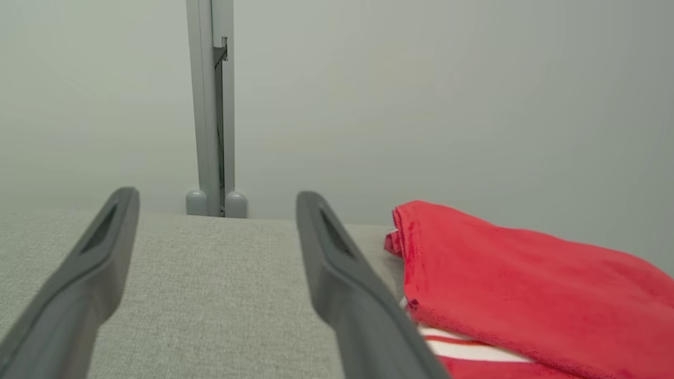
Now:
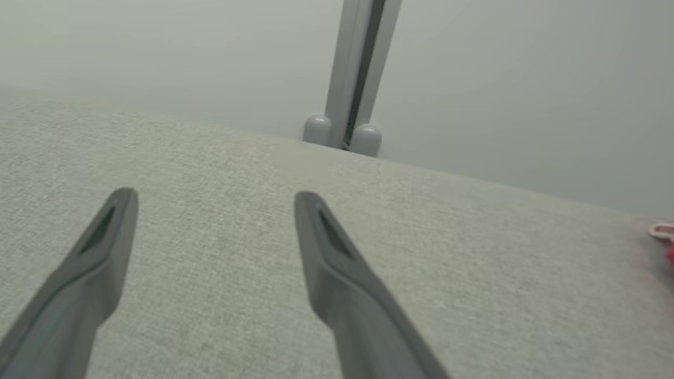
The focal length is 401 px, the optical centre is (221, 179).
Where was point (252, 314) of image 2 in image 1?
[105, 335]
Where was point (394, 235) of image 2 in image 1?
[212, 268]
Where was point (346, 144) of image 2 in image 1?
[222, 210]
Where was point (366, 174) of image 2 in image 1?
[203, 230]
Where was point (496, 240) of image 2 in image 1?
[282, 259]
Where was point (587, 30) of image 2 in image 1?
[363, 103]
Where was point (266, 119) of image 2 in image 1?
[154, 199]
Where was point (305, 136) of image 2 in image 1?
[188, 208]
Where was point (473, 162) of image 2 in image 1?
hidden
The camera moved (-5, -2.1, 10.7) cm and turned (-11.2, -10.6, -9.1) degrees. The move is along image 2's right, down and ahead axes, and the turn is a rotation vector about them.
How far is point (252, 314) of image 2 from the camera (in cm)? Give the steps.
In image 1: (105, 335)
Lens distortion: small
Corrected for the turn = (105, 335) rotated by (11.2, 10.6, 9.1) degrees = (171, 234)
Parallax in x = 171 - 252 = -81 px
Pixels from centre = 171 - 221 = -50 px
Depth = (focal length * move right - pixels from centre * move ahead) / parallax = (401 * (-5) - (-50) * 10.7) / (-81) = (-2005 - (-535)) / (-81) = -1470 / (-81) = 18.1 cm
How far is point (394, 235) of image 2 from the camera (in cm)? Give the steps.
In image 1: (212, 268)
Lens distortion: small
Corrected for the turn = (212, 268) rotated by (11.2, 10.6, 9.1) degrees = (278, 192)
Parallax in x = 278 - 394 = -116 px
Pixels from centre = 278 - 221 = 57 px
Depth = (focal length * move right - pixels from centre * move ahead) / parallax = (401 * (-5) - 57 * 10.7) / (-116) = (-2005 - 609.9) / (-116) = -2614.9 / (-116) = 22.5 cm
